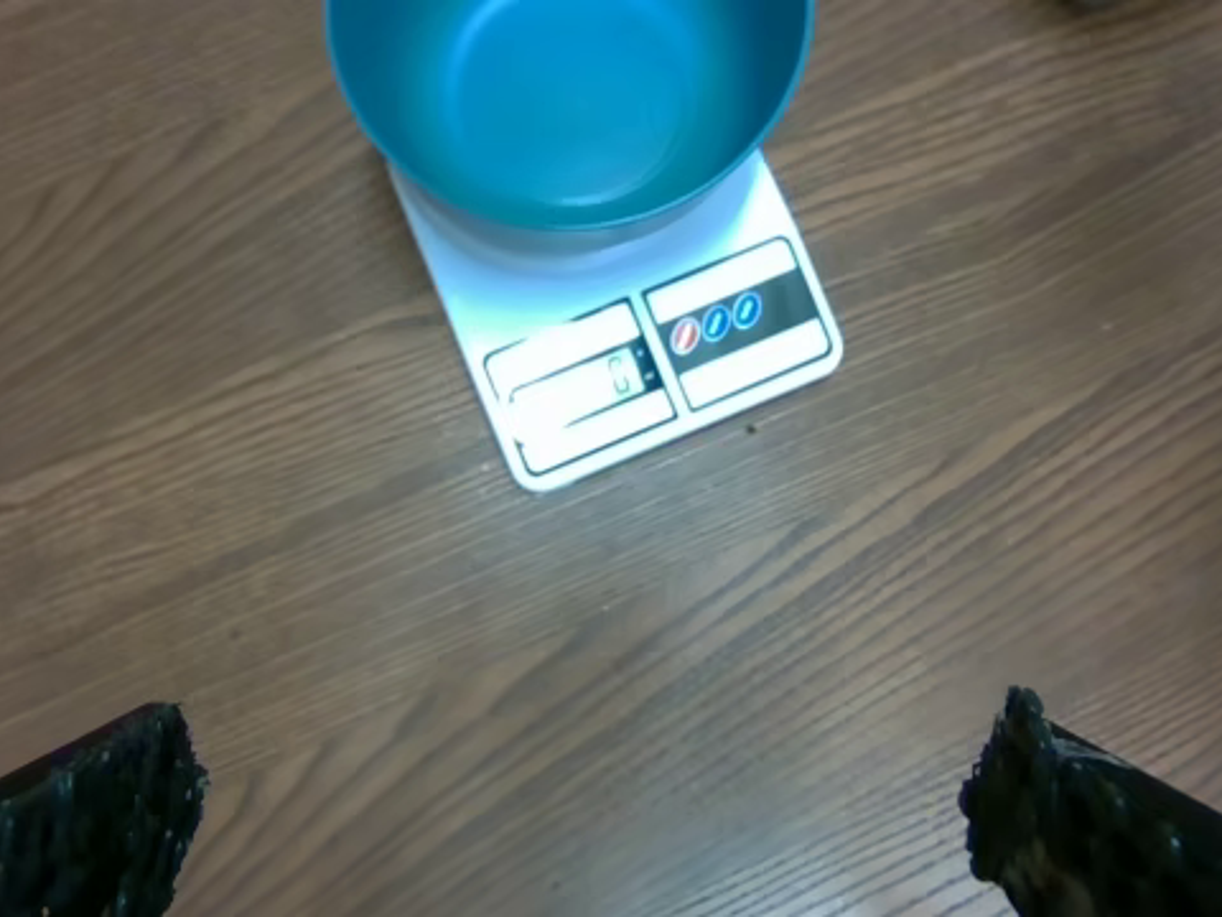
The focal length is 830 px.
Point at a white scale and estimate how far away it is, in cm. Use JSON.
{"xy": [637, 329], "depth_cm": 35.0}
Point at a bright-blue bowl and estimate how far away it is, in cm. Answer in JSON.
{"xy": [563, 113], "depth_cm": 34.3}
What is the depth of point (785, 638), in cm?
35.5
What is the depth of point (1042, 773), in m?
0.087
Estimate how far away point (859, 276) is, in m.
0.374
